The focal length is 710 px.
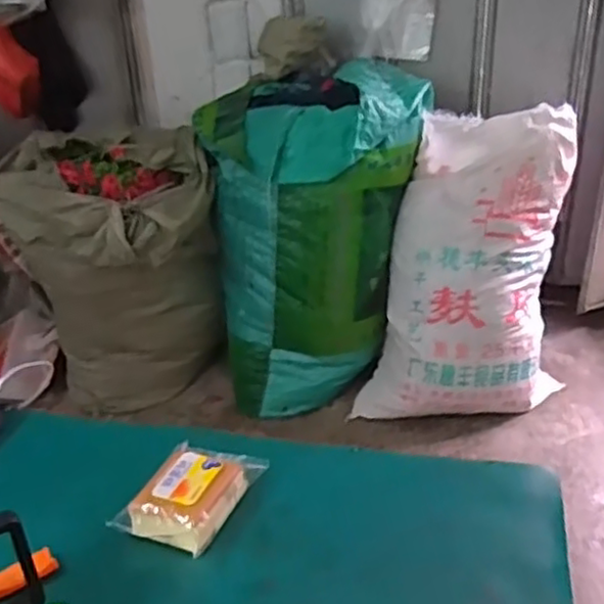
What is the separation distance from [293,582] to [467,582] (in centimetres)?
13.6

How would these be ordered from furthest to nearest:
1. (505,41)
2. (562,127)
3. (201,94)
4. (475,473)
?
(201,94) > (505,41) > (562,127) > (475,473)

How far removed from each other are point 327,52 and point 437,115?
0.49 metres

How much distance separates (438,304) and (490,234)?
20.4 centimetres

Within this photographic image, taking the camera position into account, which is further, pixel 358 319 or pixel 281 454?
pixel 358 319

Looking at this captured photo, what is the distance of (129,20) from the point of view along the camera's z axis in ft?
7.11

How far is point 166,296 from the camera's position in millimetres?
1842

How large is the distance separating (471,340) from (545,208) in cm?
35.0

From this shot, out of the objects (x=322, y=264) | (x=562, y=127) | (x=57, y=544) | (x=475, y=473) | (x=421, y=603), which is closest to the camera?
(x=421, y=603)

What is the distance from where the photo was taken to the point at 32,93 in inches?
88.42

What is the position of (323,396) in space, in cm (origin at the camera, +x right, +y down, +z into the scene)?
(5.7, 25.0, 187.4)

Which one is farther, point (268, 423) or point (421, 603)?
point (268, 423)

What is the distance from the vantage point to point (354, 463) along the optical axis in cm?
66.8

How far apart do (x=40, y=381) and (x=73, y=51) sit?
1.04m

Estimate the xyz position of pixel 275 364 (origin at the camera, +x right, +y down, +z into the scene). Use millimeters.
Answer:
(-70, 164, 1851)

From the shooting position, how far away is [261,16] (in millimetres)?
2061

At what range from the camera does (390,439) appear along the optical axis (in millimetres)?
1769

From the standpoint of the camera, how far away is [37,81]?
2.24 m

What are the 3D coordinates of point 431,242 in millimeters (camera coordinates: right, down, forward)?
(306, -140, 1672)

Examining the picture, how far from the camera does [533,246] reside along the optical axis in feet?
5.52

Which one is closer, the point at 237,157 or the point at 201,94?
the point at 237,157

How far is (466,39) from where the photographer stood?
198.7cm

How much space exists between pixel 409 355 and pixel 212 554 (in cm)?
121.3
